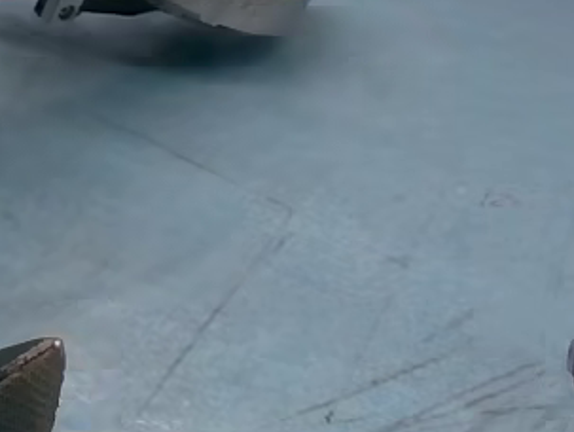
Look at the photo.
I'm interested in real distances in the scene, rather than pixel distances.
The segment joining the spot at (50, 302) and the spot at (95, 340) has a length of 2 centimeters.
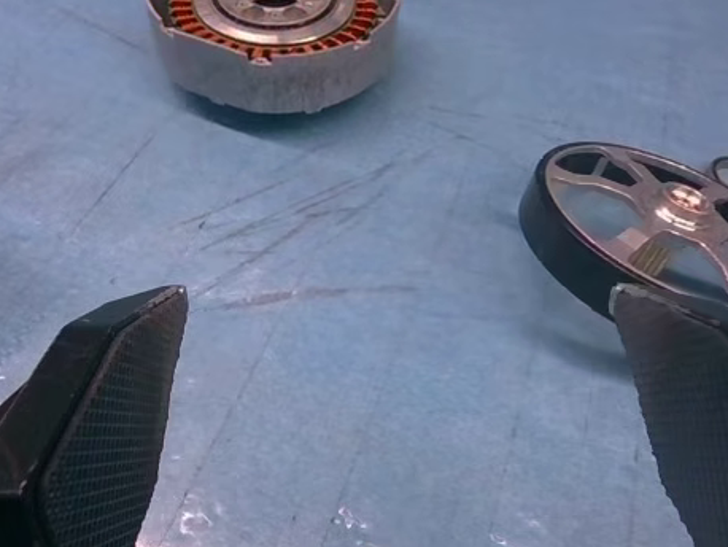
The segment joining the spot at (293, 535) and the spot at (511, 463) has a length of 6 centimeters.
